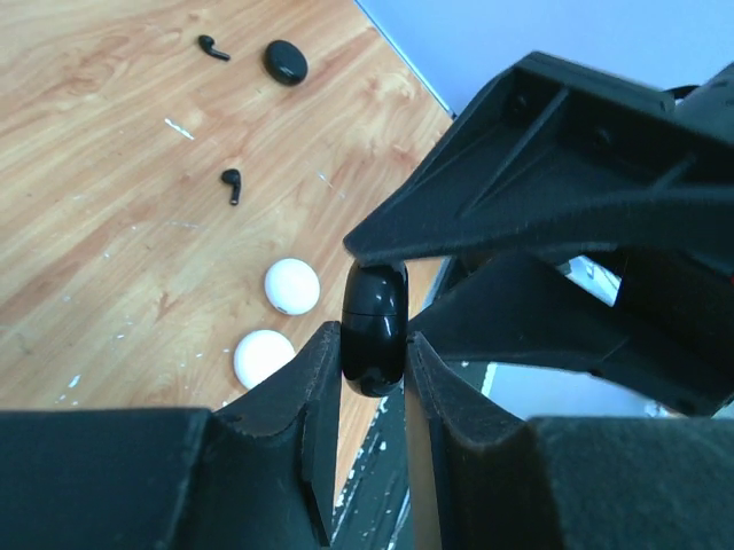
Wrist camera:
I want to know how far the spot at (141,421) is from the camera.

33 mm.

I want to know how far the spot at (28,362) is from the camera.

265 mm.

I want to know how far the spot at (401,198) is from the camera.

139 mm.

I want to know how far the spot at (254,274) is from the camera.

383 mm.

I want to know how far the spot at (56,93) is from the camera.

327 mm.

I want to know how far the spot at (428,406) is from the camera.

81 mm.

